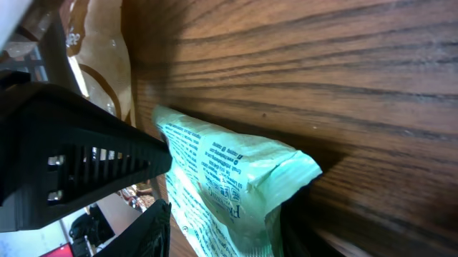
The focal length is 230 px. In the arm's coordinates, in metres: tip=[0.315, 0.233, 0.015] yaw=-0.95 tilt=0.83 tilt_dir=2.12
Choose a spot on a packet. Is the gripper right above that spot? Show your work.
Packet: at (237, 173)
Where the gripper would land: (228, 210)
Offset right in the picture ≈ 0.004 m
Offset up in the picture ≈ 0.019 m
Picture right, in the arm's axes = (cos(yaw), sin(yaw)) = (cos(-0.95), sin(-0.95)) = (0.582, -0.813)
Picture up, in the arm's axes = (-sin(yaw), cos(yaw)) = (0.813, 0.582)
Move = offset right · picture right + offset up · picture up = 0.004 · (0.582, -0.813) + 0.019 · (0.813, 0.582) = (0.018, 0.008) m
Target = tip + move = (0.315, 0.233) + (0.018, 0.008) = (0.333, 0.241) m
Length of the move = √(0.018² + 0.008²) = 0.01970 m
Lined up (within 0.02 m)? 0.01970 < 0.02, so yes
